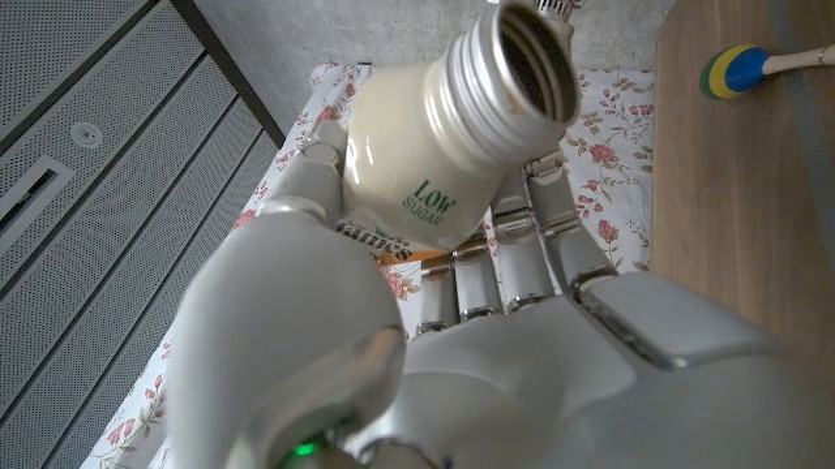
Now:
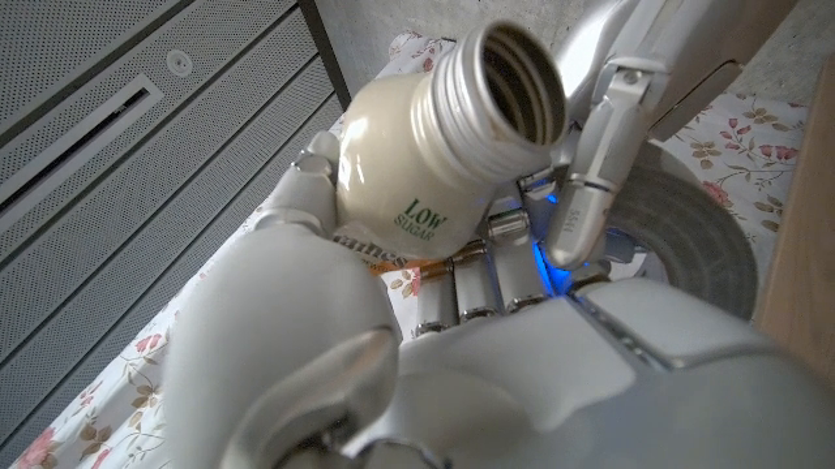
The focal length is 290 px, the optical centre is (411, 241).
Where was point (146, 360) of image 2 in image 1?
[124, 449]
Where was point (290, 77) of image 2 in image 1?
[213, 124]
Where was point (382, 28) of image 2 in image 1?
[298, 60]
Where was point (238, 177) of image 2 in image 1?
[178, 237]
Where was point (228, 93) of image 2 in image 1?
[149, 153]
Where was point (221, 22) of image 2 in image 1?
[126, 84]
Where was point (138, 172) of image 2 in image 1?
[61, 259]
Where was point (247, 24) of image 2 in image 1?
[155, 80]
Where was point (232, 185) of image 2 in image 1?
[173, 246]
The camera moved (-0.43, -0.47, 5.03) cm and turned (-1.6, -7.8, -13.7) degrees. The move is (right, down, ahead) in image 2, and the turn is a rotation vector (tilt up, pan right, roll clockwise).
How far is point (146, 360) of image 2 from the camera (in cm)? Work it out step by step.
In image 1: (124, 449)
Lens distortion: small, but non-square pixels can throw off triangulation
Estimated depth ≈ 49.2 cm
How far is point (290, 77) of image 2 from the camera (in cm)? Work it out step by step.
In image 1: (213, 124)
Lens distortion: small, but non-square pixels can throw off triangulation
Estimated depth ≈ 129.8 cm
